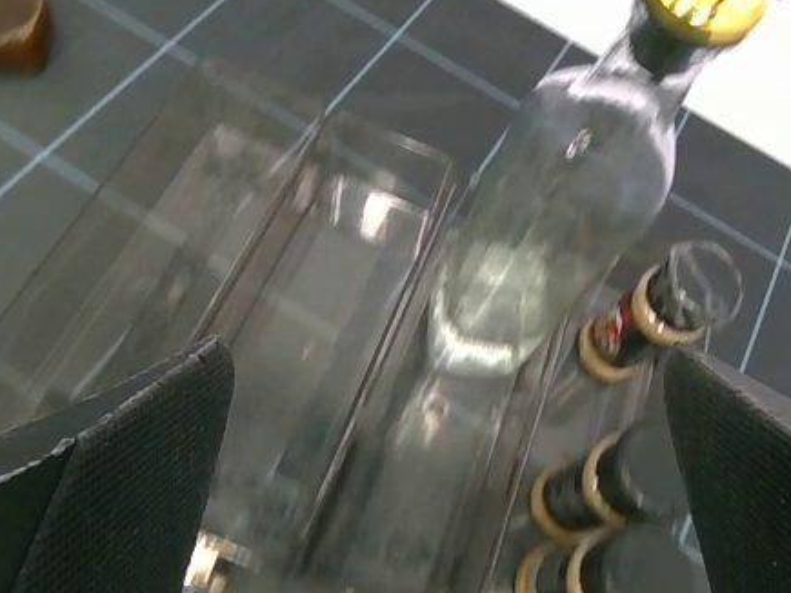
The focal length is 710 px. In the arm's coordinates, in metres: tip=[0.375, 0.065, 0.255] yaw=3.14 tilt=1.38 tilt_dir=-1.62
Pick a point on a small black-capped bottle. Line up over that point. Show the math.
Small black-capped bottle: at (624, 582)
Going straight down, the gripper lands at: (340, 532)
Gap right in the picture ~ 0.099 m
Gap up in the picture ~ -0.031 m
Picture right, in the arm's axes = (cos(yaw), sin(yaw)) = (cos(3.14), sin(3.14)) = (-1.000, 0.002)
Picture up, in the arm's axes = (-sin(yaw), cos(yaw)) = (-0.002, -1.000)
Move = gap right * picture right + gap up * picture up = 0.099 * (-1.000, 0.002) + (-0.031) * (-0.002, -1.000) = (-0.099, 0.031) m
Target = tip + move = (0.375, 0.065) + (-0.099, 0.031) = (0.276, 0.096) m
Length of the move = sqrt((-0.099)**2 + 0.031**2) = 0.104 m
Lined up before moving (within 0.02 m)? 0.104 >= 0.02, so no
